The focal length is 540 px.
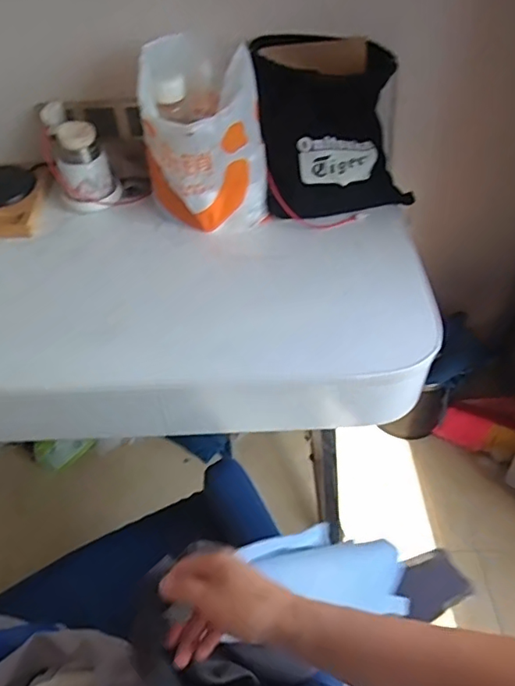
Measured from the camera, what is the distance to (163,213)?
1.107 m

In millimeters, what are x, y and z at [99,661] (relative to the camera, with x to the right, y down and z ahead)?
(-187, 377, 640)

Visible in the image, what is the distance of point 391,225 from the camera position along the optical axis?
1.052 metres

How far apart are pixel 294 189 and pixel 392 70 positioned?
285 millimetres

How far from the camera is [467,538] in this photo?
56.40 inches

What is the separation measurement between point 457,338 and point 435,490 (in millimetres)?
420

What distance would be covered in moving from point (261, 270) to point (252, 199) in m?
0.174

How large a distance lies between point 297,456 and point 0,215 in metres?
0.968

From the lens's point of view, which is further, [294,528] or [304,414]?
[294,528]

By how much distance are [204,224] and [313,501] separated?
0.855 m

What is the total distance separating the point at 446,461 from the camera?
1509 mm

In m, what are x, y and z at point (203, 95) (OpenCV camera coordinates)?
(-0.103, -0.469, 1.023)

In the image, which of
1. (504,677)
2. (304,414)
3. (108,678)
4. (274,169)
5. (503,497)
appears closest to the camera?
(504,677)

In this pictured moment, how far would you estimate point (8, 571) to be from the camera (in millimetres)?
1456

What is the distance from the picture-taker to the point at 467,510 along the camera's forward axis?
4.774 feet

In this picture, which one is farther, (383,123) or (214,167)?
(383,123)

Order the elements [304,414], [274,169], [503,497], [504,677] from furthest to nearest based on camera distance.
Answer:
[503,497] → [274,169] → [304,414] → [504,677]

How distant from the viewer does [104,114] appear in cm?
112.4

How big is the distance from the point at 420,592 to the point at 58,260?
881 millimetres

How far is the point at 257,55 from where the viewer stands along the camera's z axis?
1.007 meters

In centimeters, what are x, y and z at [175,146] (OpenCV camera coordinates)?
(-13.6, -32.8, 90.4)

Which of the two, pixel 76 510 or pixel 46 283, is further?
pixel 76 510

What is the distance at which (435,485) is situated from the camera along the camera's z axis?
1.487 meters
